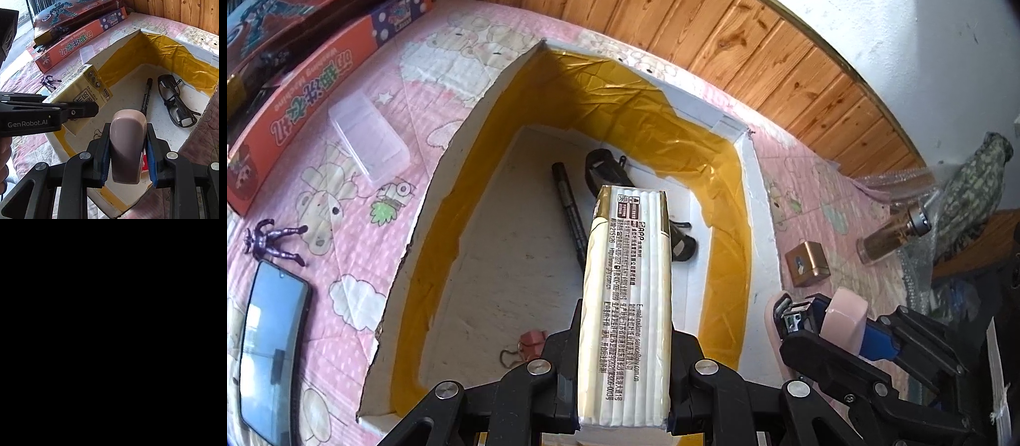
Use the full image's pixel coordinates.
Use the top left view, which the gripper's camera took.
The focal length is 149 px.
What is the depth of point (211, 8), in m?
0.432
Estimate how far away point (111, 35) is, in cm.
58.3
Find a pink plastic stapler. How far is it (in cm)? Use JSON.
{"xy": [126, 147], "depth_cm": 9.3}
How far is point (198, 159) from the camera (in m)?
0.235
